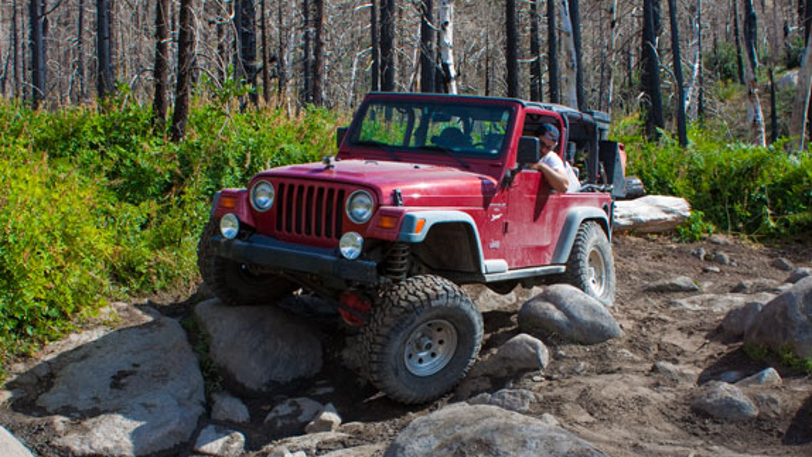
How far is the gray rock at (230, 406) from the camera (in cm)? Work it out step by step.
Edge pixels: (210, 411), (249, 411)
Actual size ≈ 28.3 cm
Size in pixels = 249 − 210 = 39 px
Focal length ≈ 900 px
Depth = focal length × actual size / size in pixels = 900 × 28.3 / 39 = 653.1 cm
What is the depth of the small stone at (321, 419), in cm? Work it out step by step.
Edge pixels: (307, 424), (341, 424)
Actual size ≈ 23.7 cm
Size in pixels = 341 − 307 = 34 px
Depth = focal length × actual size / size in pixels = 900 × 23.7 / 34 = 627.4 cm
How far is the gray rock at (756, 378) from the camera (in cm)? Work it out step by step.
Edge pixels: (735, 383), (782, 381)
Actual size ≈ 32.4 cm
Size in pixels = √((782 − 735)² + (383 − 381)²) = 47 px
Depth = focal length × actual size / size in pixels = 900 × 32.4 / 47 = 620.4 cm
